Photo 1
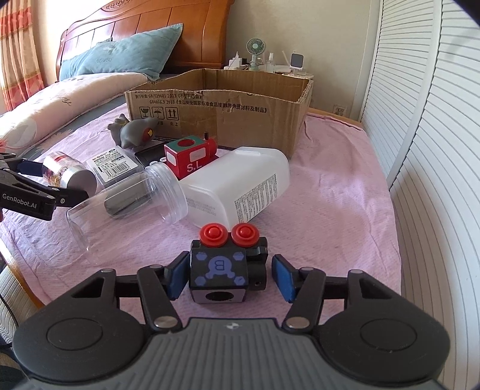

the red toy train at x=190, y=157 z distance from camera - 202 mm
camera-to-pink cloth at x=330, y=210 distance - 212 mm
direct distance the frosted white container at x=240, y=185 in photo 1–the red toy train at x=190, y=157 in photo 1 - 66 mm
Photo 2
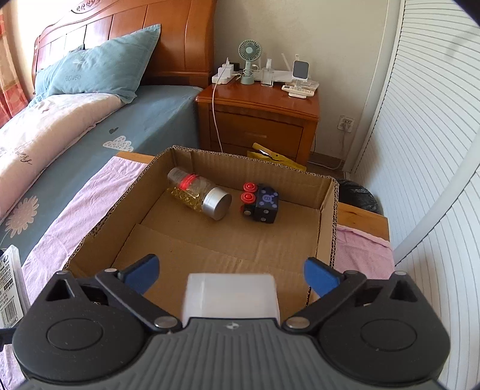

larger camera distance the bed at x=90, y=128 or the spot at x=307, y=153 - the spot at x=307, y=153
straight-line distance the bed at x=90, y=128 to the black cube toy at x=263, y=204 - 757 mm
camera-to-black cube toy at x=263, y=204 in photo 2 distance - 289 mm
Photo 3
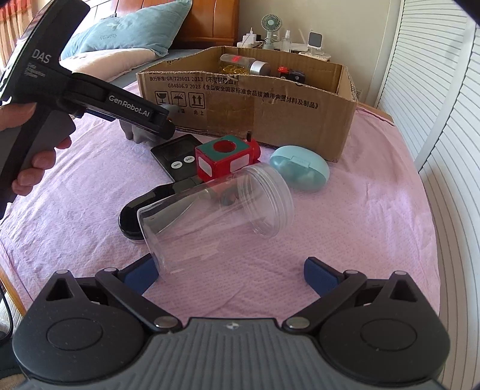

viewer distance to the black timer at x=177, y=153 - 222 mm
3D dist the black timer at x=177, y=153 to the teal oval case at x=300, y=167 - 123 mm
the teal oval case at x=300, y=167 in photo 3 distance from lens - 194 mm
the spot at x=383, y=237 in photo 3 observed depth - 167 mm
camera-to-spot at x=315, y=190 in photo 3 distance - 196 mm
